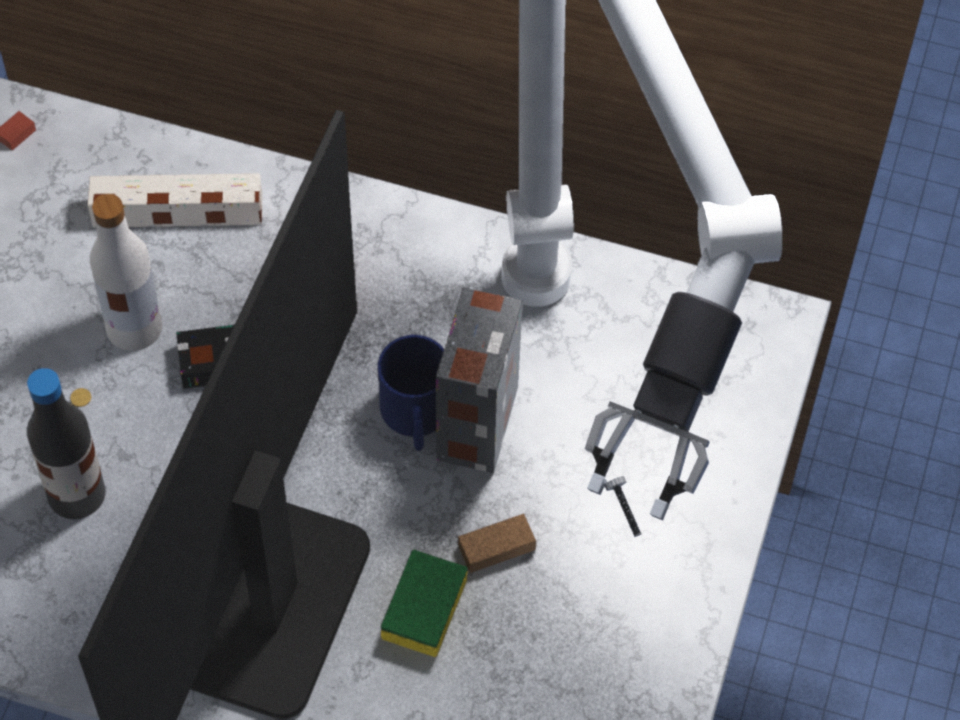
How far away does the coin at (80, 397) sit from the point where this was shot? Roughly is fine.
2.5 m

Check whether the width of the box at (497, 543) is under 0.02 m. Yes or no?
no

